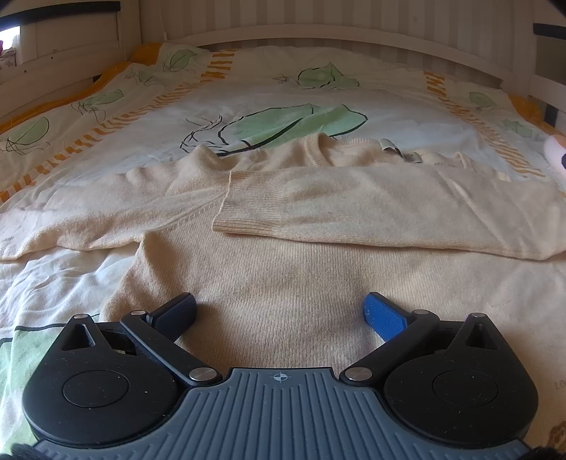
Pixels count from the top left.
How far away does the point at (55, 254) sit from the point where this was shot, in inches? 6 in
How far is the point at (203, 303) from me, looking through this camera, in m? 0.13 m
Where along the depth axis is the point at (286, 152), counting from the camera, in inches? 10 in
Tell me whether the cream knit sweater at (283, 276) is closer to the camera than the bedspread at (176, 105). yes
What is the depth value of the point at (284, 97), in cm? 56 cm
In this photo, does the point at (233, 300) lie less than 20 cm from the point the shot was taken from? yes
